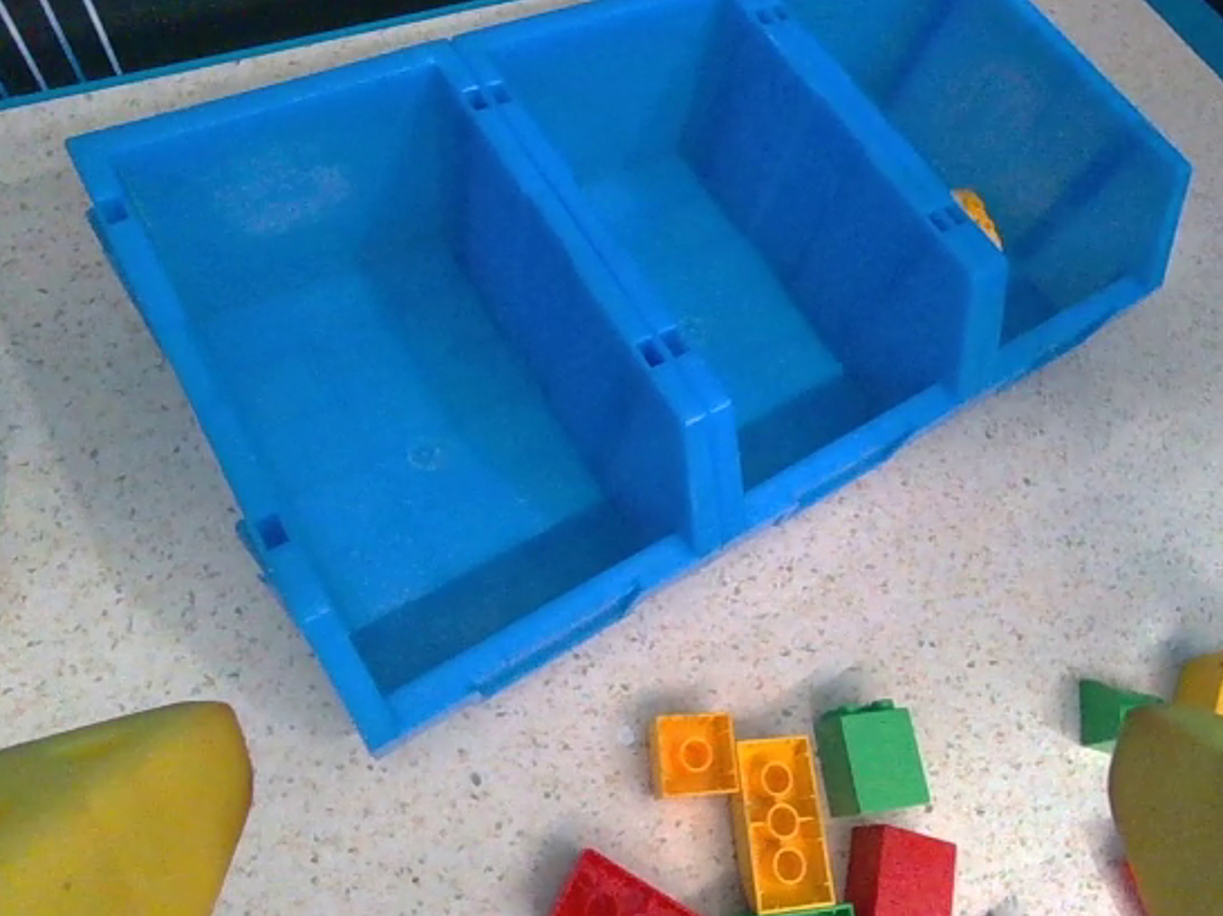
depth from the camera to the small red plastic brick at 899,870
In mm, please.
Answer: approx. 337 mm
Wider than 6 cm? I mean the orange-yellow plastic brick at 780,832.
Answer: no
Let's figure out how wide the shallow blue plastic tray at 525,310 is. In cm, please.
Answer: approx. 24.5 cm
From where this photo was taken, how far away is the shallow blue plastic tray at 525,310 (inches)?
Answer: approx. 15.7 in
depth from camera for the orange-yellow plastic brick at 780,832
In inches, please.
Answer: approx. 13.8 in
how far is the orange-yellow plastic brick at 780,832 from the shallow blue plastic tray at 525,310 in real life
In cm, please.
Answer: approx. 24.9 cm
